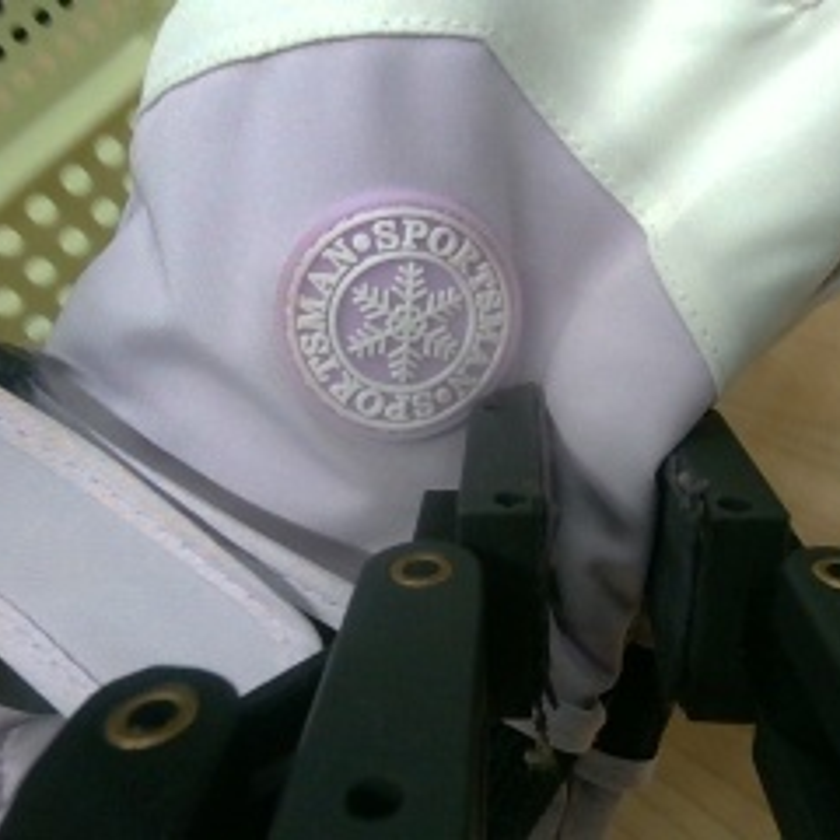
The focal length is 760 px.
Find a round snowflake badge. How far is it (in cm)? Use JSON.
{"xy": [397, 288], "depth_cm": 9.1}
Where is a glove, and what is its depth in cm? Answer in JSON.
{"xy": [474, 197], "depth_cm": 8.8}
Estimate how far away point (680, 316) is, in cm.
8.8
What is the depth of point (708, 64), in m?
0.084
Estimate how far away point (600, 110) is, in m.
0.086
